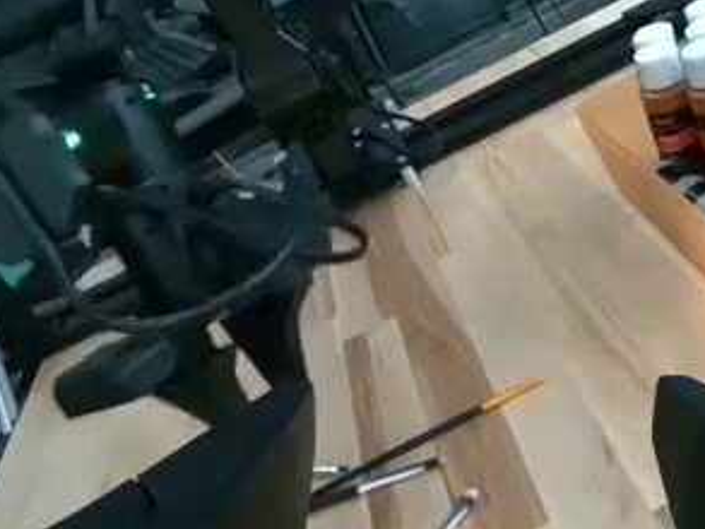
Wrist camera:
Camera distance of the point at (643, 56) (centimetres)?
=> 48.8
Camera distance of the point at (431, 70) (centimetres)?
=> 354.3
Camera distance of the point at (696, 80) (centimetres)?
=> 45.8
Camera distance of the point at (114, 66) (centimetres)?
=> 35.4
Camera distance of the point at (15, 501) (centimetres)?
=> 60.8
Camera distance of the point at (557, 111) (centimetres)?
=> 72.1
